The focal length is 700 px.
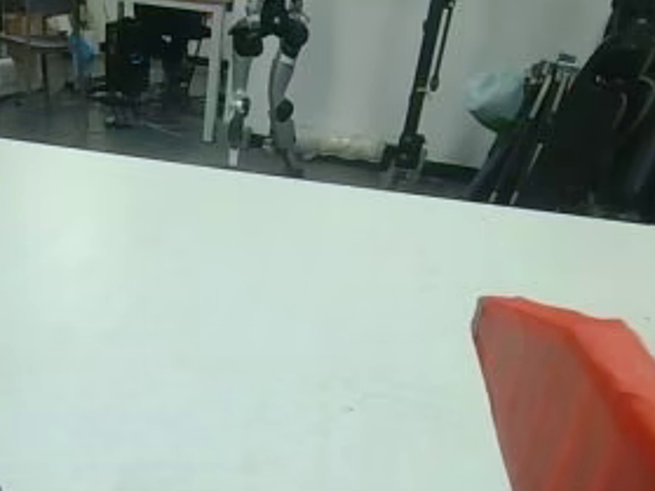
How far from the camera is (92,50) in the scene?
370.8cm

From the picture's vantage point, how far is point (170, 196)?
1.928ft

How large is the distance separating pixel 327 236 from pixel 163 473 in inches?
12.17

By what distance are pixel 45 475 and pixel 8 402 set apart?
0.184ft

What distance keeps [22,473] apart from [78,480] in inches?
0.89

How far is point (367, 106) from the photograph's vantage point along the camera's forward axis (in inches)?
138.63

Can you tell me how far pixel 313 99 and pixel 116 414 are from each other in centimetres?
332.3

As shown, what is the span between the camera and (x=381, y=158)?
3.56 m

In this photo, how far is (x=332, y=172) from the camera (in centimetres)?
342.0

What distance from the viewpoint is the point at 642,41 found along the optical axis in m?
2.17

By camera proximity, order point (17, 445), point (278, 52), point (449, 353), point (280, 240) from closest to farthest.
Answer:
point (17, 445) → point (449, 353) → point (280, 240) → point (278, 52)

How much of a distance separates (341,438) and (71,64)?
12.381 feet

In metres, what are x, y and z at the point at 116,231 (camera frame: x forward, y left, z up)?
(0.502, 0.152, 0.011)

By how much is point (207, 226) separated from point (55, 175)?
0.526ft

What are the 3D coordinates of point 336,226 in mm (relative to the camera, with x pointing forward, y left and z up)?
(575, -6, 14)

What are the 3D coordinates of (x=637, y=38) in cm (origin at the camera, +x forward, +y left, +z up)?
(216.8, -81.9, 53.6)

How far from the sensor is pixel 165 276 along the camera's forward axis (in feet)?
1.46

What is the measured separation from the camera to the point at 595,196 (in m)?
2.41

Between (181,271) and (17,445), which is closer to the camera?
(17,445)

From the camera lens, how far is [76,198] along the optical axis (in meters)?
0.55

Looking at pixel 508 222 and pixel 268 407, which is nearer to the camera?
pixel 268 407

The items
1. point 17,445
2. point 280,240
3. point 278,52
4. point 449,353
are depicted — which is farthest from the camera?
point 278,52
